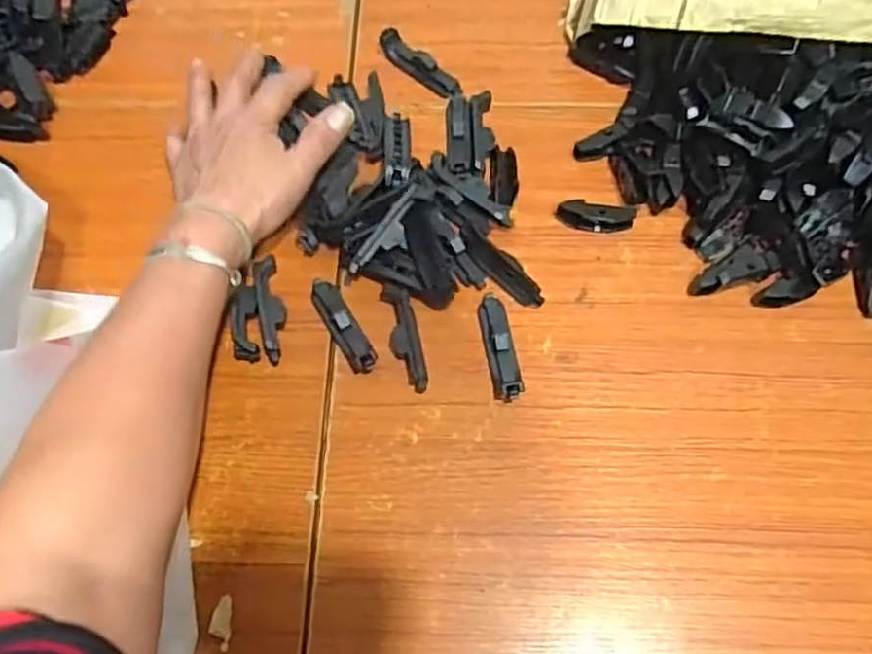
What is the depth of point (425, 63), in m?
0.499
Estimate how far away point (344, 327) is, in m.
0.429
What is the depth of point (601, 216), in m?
0.451
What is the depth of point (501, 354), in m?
0.423
